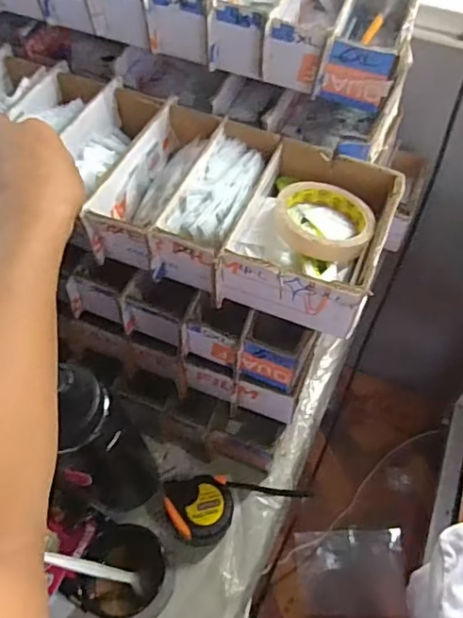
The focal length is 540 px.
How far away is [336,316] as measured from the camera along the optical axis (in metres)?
0.468

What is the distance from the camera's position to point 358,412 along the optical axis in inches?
60.91

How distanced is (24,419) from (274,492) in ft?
1.378

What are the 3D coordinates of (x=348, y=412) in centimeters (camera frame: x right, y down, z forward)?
(34.3, 30.0, 156.2)

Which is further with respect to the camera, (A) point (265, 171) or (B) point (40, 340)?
(A) point (265, 171)

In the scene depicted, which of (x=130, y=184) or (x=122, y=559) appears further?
(x=122, y=559)

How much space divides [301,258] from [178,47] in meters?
0.274

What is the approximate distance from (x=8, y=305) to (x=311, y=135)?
396 millimetres

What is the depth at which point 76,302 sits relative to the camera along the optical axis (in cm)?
58.5

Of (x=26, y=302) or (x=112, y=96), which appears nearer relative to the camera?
(x=26, y=302)

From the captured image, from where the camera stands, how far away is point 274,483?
0.673 m

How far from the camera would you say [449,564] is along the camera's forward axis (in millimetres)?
495

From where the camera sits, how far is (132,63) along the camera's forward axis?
627mm

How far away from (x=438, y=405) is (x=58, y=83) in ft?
3.891

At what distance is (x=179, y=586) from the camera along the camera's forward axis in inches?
24.26

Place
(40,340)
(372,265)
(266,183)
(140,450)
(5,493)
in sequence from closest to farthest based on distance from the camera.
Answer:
(5,493)
(40,340)
(372,265)
(266,183)
(140,450)

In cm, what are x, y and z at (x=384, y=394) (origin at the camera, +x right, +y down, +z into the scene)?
(43.4, 24.1, 150.5)

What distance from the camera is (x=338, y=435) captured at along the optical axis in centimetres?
157.6

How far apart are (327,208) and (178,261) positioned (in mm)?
161

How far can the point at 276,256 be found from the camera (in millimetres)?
505

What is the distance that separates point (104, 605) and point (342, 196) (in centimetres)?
47.6

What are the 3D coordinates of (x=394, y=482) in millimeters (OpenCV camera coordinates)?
(438, 462, 1426)

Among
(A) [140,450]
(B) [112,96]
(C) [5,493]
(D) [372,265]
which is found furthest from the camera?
(A) [140,450]
